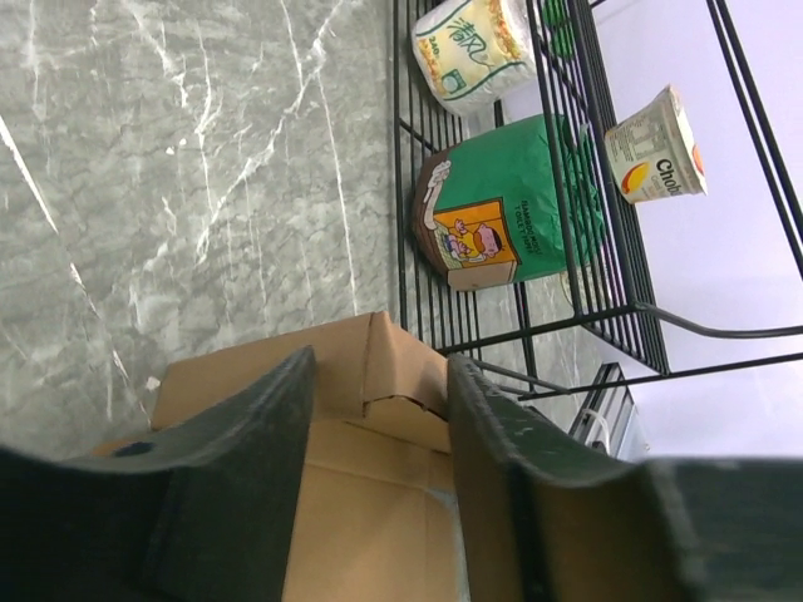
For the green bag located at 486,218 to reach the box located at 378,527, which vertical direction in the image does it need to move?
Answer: down
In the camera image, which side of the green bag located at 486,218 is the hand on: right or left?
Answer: left
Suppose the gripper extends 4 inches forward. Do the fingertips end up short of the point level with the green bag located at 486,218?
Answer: yes
